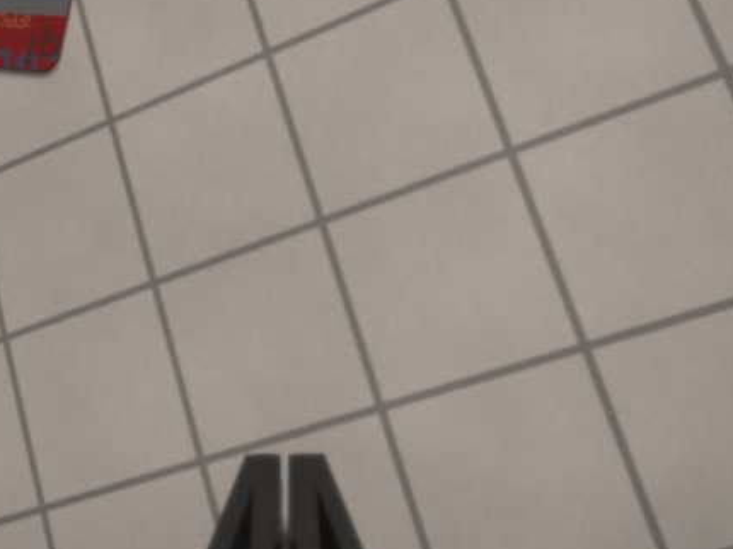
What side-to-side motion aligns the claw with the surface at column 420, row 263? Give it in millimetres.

21 right

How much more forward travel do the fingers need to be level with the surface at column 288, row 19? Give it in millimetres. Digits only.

49

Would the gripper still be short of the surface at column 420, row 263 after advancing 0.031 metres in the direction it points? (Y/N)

N

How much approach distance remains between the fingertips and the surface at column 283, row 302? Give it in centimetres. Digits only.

2.2

